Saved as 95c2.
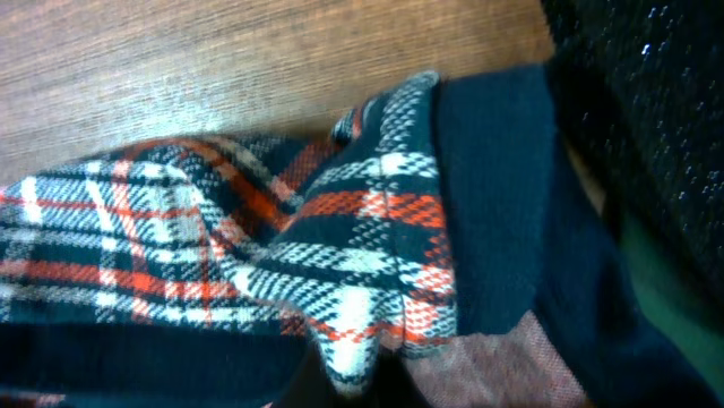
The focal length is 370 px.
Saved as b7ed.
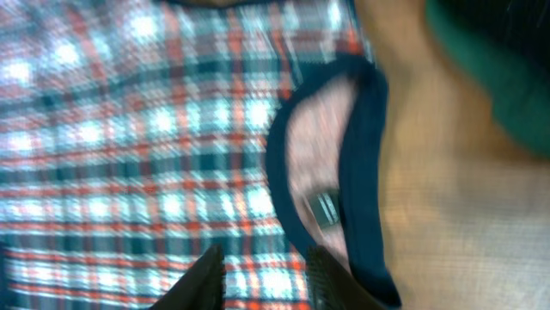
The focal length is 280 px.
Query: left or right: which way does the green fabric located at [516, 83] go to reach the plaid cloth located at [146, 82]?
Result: Left
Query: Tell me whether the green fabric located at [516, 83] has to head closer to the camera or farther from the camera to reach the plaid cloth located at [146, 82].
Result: Farther
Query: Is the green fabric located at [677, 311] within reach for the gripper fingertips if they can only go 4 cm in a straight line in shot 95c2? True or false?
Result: False
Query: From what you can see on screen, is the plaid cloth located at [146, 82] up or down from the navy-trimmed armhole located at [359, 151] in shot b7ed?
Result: Up
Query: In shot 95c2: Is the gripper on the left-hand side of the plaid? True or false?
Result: False
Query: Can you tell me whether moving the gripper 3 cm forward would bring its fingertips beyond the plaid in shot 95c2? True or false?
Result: True
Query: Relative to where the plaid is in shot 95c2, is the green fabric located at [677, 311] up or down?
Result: Down
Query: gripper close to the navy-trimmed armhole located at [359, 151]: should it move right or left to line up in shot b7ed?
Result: Right
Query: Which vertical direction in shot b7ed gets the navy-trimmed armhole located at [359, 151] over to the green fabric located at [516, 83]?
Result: Up
